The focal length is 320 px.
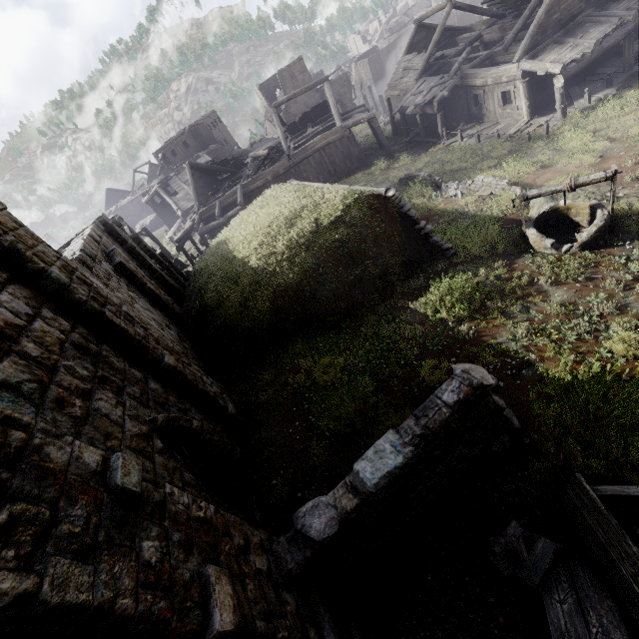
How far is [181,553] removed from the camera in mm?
2746

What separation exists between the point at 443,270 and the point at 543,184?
22.8ft

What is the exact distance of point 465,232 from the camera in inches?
474

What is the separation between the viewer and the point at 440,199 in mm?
15273

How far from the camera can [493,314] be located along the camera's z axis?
8.34 metres

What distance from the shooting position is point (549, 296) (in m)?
8.24

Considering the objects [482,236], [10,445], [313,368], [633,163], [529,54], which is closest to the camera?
[10,445]

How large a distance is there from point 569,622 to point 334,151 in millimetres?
26860

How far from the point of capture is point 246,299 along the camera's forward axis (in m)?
10.4

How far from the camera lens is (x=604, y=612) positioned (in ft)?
12.3

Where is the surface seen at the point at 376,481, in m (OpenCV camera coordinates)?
(0.74, 2.08, 4.09)

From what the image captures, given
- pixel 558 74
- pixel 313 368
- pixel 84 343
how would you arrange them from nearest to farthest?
pixel 84 343, pixel 313 368, pixel 558 74

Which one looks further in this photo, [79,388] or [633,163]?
[633,163]

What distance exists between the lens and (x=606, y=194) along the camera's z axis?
36.3ft

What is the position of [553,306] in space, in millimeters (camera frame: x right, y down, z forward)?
(5714, -329, 7797)

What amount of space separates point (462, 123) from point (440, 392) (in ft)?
85.8

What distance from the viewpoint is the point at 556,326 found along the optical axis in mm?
7457

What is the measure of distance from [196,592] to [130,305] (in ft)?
24.9

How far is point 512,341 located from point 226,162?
103ft

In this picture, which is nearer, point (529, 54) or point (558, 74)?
point (558, 74)

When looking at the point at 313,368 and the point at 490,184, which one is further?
the point at 490,184

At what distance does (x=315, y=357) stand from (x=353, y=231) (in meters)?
4.34

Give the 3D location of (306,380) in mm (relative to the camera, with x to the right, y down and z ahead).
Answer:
(-343, 1563, 8133)
